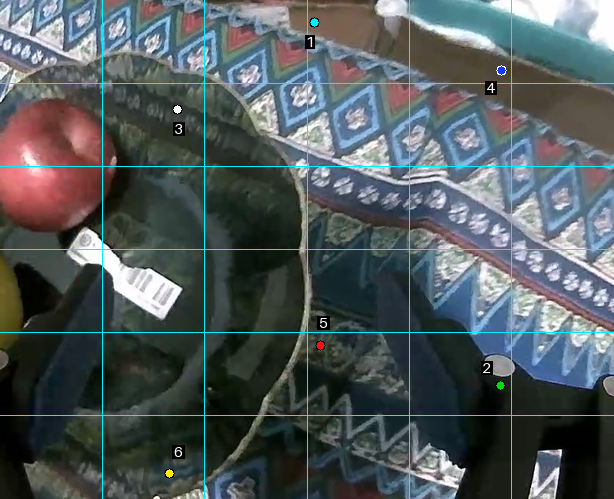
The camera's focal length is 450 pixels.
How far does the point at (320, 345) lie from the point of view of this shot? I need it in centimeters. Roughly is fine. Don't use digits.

Twenty-one centimetres

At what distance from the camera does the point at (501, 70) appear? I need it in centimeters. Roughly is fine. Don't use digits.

Thirty-six centimetres

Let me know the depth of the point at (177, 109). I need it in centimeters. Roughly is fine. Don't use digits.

Twenty-five centimetres

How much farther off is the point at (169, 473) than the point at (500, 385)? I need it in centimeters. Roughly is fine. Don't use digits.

Thirteen centimetres

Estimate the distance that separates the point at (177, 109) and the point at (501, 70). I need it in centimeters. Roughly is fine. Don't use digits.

Thirty centimetres

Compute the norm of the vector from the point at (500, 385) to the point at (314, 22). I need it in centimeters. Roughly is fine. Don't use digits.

Fifty-seven centimetres

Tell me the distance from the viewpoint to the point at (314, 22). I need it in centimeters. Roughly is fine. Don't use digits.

Fifty-four centimetres

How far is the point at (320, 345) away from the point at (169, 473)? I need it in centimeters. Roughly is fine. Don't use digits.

Ten centimetres

